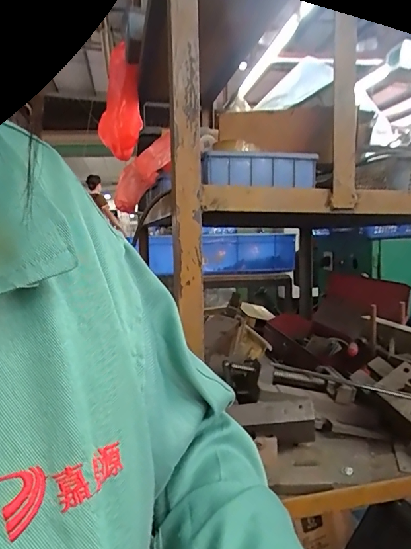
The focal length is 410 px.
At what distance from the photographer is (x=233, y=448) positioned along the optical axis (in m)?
0.292

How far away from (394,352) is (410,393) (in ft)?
0.564

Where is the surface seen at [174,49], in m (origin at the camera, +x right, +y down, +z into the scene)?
(-0.033, -0.236, 0.426)

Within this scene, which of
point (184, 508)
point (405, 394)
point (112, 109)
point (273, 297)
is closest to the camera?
point (184, 508)

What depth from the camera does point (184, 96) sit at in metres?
0.428

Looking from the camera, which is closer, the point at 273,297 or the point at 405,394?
the point at 405,394

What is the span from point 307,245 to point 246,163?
862 mm

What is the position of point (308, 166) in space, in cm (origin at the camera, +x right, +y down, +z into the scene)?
(12.1, -12.7, 47.6)

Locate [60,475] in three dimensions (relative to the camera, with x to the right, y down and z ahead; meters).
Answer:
(-0.054, 0.075, 0.151)

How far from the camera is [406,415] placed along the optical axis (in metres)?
0.597

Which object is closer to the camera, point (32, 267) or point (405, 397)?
point (32, 267)

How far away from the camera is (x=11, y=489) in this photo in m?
0.143

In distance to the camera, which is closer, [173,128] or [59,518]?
[59,518]

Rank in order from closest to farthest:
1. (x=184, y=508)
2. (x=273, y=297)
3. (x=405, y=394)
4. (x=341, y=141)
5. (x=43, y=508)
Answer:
(x=43, y=508), (x=184, y=508), (x=341, y=141), (x=405, y=394), (x=273, y=297)

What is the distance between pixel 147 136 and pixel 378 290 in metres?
0.656

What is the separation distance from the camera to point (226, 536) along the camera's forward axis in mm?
220

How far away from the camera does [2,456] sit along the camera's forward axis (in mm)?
145

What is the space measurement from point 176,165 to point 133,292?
0.766 feet

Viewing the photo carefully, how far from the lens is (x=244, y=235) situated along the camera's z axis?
1.495 metres

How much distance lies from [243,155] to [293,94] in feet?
1.759

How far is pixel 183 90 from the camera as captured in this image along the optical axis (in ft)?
1.401

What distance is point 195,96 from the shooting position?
430mm
